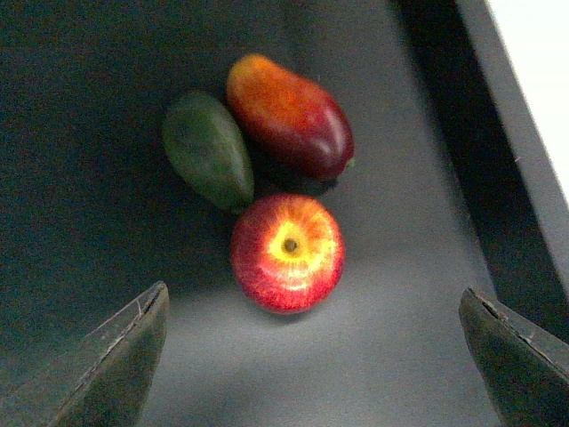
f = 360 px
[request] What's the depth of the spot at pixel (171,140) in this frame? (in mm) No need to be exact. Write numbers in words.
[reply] two hundred fifty-eight millimetres
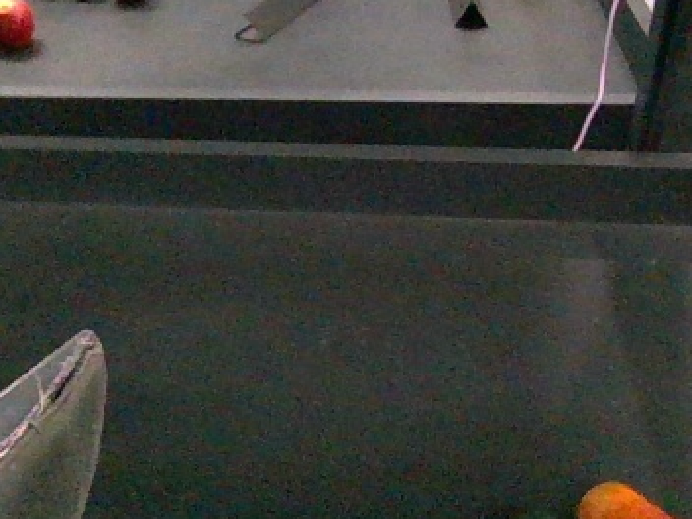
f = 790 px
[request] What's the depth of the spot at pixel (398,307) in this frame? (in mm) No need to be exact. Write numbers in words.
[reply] seven hundred seven millimetres
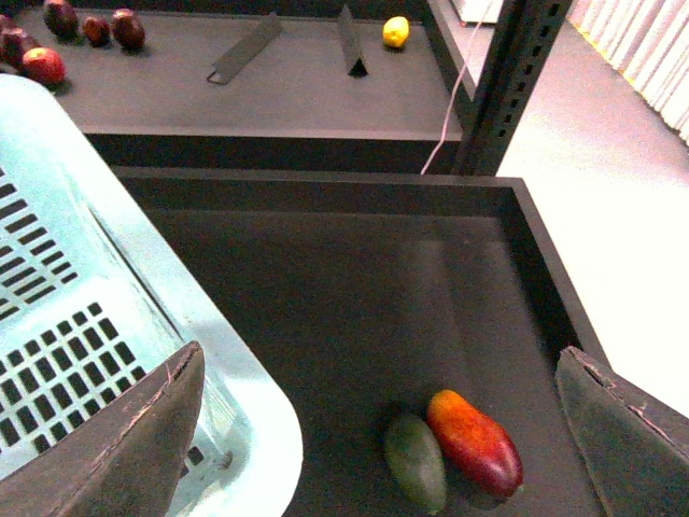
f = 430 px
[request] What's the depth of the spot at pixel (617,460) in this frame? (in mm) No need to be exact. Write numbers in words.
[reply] eighty-one millimetres
